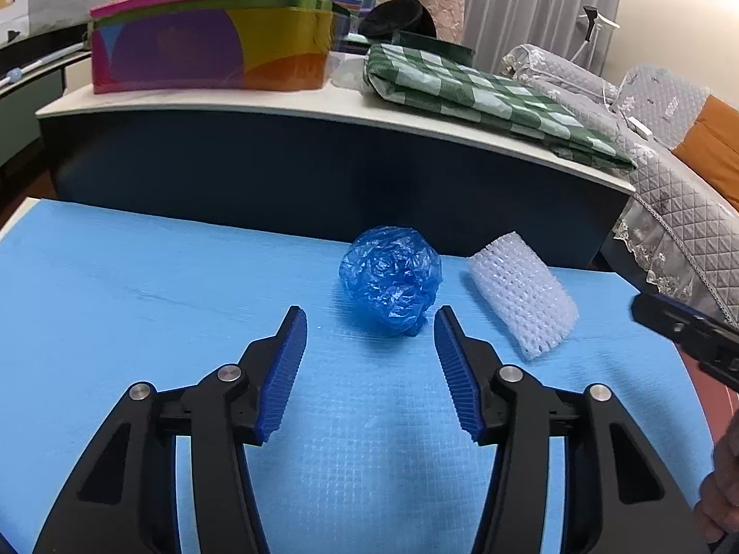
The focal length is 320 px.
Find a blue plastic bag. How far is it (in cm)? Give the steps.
Pixel: (390, 270)
Opposite edges: (363, 313), (425, 240)
Size in pixels = √((425 - 363)² + (313 - 240)²) = 96 px
Physical size ≈ 5.5 cm
Distance = focal length · physical size / size in pixels = 320 · 5.5 / 96 = 18.3 cm
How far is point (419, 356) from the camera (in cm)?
17.9
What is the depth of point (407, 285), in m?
0.17
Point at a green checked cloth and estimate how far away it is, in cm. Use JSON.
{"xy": [410, 77], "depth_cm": 19.7}
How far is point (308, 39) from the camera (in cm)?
19.7
